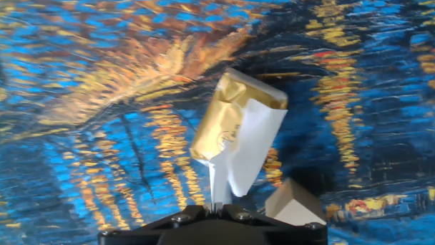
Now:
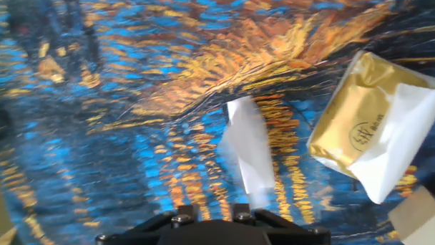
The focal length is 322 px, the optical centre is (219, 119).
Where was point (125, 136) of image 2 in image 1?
[35, 144]
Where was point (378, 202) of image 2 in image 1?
[242, 195]
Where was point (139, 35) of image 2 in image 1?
[37, 52]
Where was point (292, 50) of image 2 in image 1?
[174, 67]
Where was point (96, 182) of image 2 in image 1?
[13, 187]
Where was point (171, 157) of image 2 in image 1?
[79, 163]
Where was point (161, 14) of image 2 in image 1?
[54, 34]
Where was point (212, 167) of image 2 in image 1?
[117, 169]
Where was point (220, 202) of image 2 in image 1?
[127, 200]
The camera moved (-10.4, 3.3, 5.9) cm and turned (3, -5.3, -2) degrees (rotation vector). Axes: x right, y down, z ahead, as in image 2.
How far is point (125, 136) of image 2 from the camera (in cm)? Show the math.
Match in image 1: (35, 144)
Lens distortion: small
With the camera's turn undone = (35, 144) rotated by (-3, 5.3, 2) degrees = (71, 154)
Parallax in x = 71 − 125 = -54 px
Pixels from centre = 71 − 219 = -148 px
Depth = (focal length × move right − pixels from centre × move ahead) / parallax = (322 × (-10.4) − (-148) × 5.9) / (-54) = (-3348.8 − (-873.2)) / (-54) = -2475.6 / (-54) = 45.8 cm
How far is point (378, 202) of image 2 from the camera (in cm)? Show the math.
Match in image 1: (242, 195)
Lens distortion: small
With the camera's turn undone = (242, 195) rotated by (-3, 5.3, 2) degrees = (270, 215)
Parallax in x = 270 − 378 = -108 px
Pixels from centre = 270 − 219 = 51 px
Depth = (focal length × move right − pixels from centre × move ahead) / parallax = (322 × (-10.4) − 51 × 5.9) / (-108) = (-3348.8 − 300.9) / (-108) = -3649.7 / (-108) = 33.8 cm
